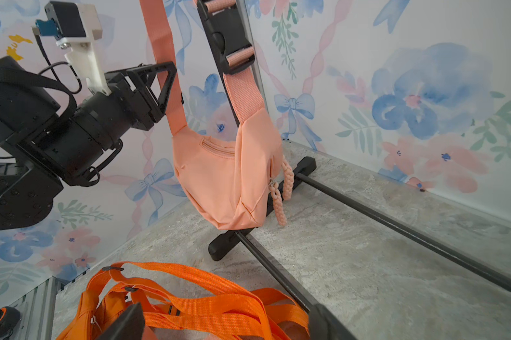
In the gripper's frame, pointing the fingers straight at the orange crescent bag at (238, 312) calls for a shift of 0.4 inches to the right and 7.0 inches down.
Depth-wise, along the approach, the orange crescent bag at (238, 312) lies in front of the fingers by 5.2 inches.
